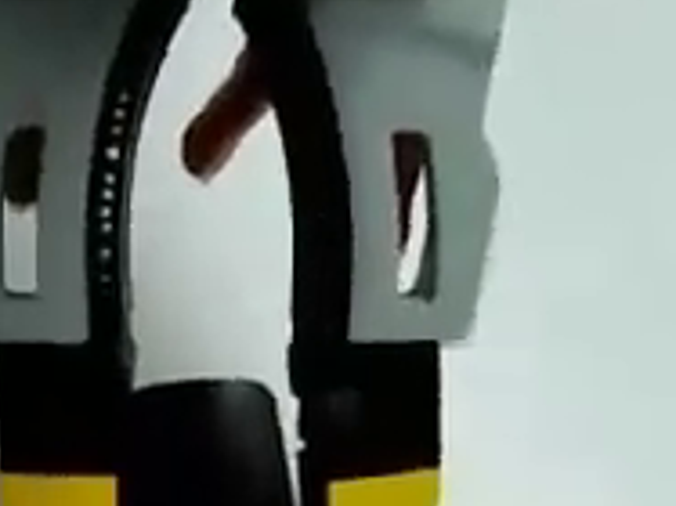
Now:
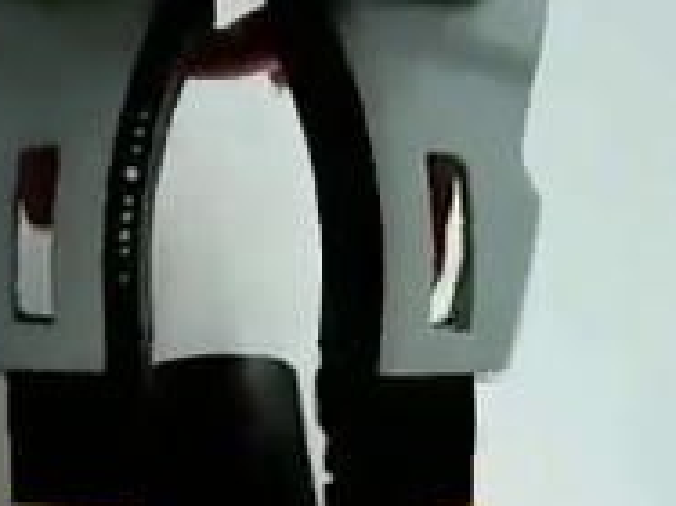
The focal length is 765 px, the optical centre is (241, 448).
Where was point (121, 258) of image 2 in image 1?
[102, 234]
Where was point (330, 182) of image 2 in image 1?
[301, 161]
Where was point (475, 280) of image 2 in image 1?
[439, 251]
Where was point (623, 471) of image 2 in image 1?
[580, 452]
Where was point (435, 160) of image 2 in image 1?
[400, 138]
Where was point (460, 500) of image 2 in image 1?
[428, 461]
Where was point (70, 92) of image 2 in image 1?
[55, 75]
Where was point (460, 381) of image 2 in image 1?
[427, 347]
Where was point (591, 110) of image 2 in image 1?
[531, 116]
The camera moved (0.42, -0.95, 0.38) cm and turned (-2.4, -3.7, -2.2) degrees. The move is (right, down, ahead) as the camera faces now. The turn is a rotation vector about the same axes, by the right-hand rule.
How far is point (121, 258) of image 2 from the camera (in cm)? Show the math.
In image 1: (102, 234)
Lens distortion: too large to triangulate
Depth by eye ≈ 12.1 cm
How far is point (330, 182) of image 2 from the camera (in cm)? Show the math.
In image 1: (301, 161)
Lens distortion: too large to triangulate
Depth by eye ≈ 12.4 cm
